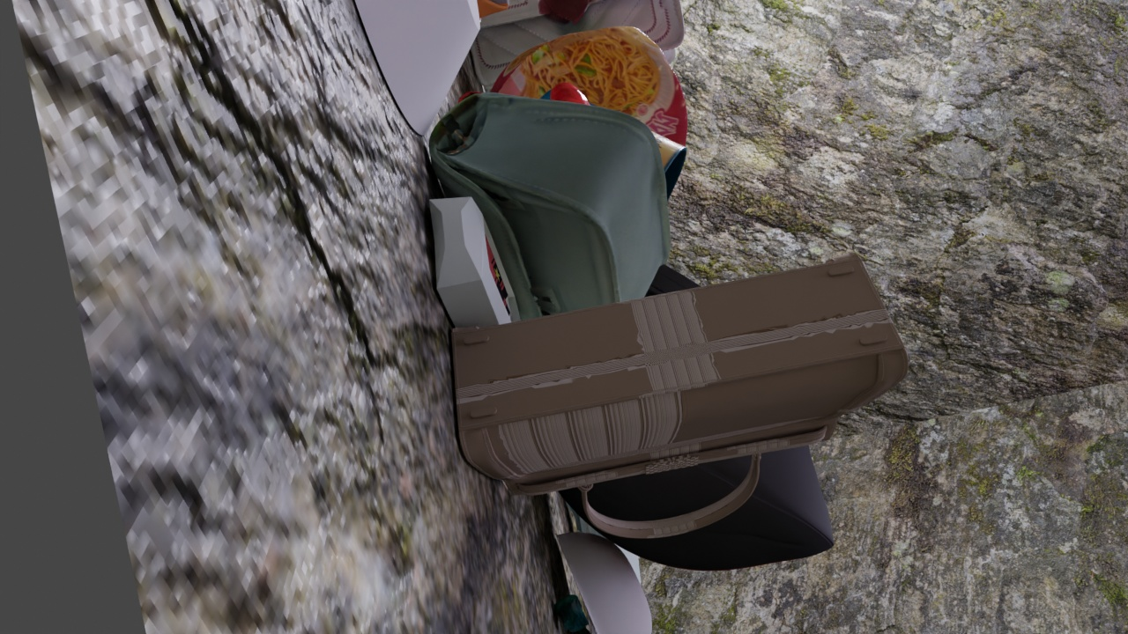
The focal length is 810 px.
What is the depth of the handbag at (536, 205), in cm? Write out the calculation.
Opposite edges: (435, 175), (665, 175)
Real size ~ 11.9 cm
Apparent size = 665 - 435 = 230 px
Depth = focal length * real size / apparent size = 810 * 11.9 / 230 = 41.9 cm
